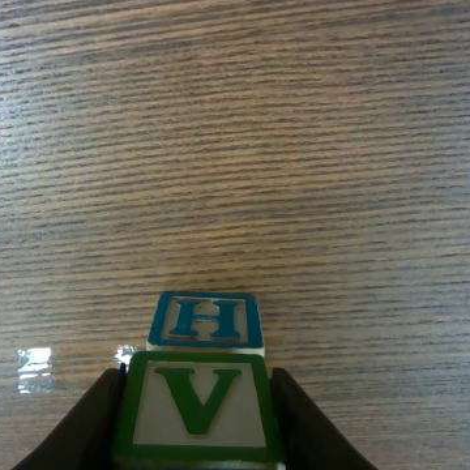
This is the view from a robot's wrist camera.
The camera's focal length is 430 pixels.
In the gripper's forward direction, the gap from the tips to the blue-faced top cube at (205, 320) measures 2.0 centimeters.
